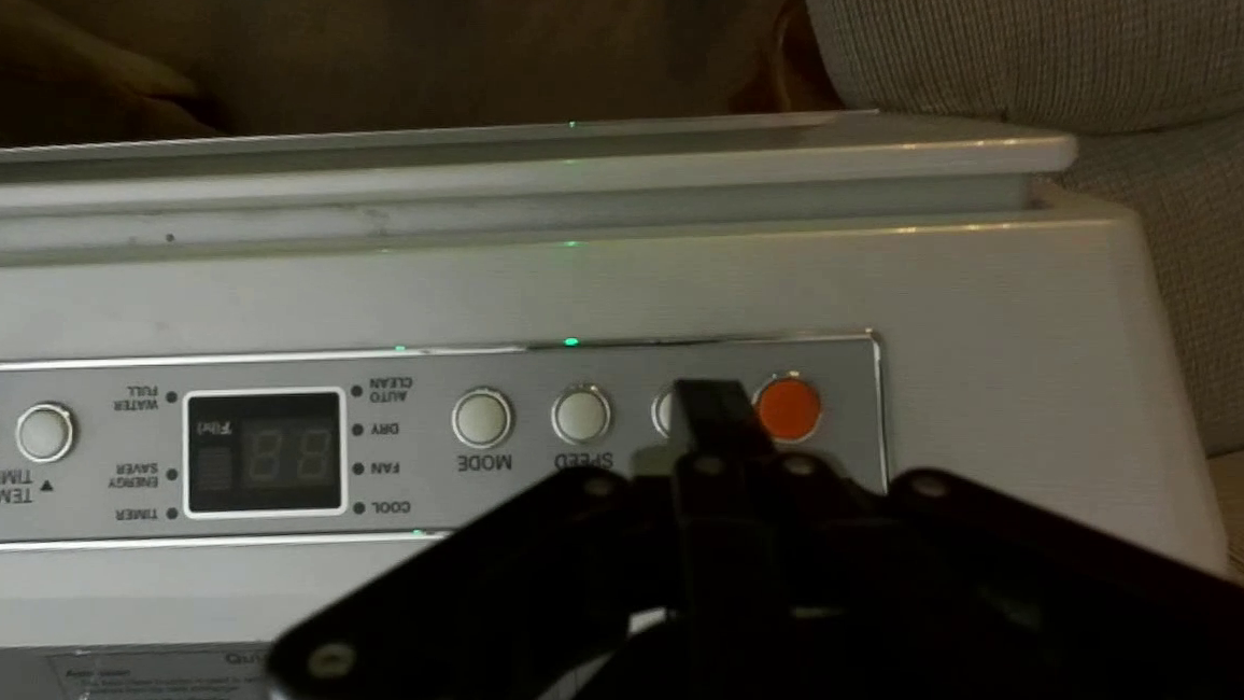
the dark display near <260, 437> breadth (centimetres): 4.0
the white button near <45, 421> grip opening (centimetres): 1.5
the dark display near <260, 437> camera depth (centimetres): 20.5
